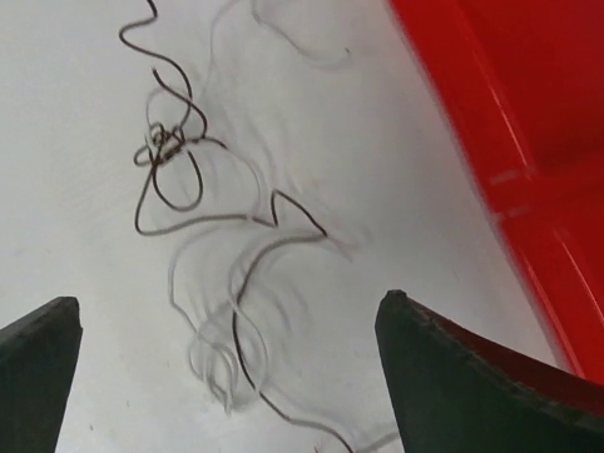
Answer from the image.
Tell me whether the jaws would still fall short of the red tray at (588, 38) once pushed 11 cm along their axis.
Yes.

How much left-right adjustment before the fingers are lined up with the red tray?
17.1 cm to the right.

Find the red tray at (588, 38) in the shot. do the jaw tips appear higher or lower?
Lower.

